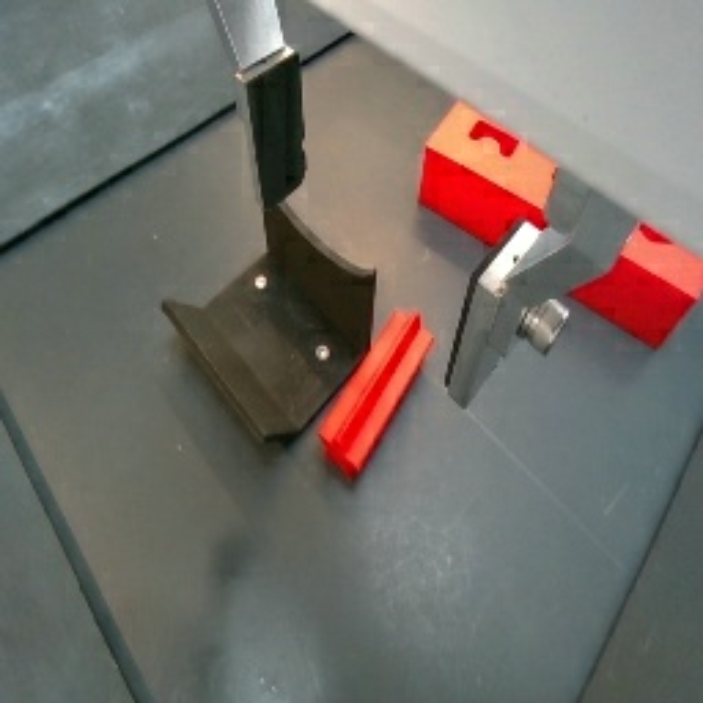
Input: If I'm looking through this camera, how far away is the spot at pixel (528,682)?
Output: The spot at pixel (528,682) sits about 24.6 centimetres away.
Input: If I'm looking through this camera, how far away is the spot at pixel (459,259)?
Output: The spot at pixel (459,259) sits about 39.1 centimetres away.
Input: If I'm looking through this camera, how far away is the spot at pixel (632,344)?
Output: The spot at pixel (632,344) sits about 35.2 centimetres away.
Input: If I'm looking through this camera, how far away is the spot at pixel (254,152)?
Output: The spot at pixel (254,152) sits about 16.7 centimetres away.
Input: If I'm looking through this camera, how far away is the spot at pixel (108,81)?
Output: The spot at pixel (108,81) sits about 42.0 centimetres away.
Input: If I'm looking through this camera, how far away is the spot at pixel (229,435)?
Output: The spot at pixel (229,435) sits about 31.1 centimetres away.
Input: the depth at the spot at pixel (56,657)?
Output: Somewhere near 22.5 centimetres.
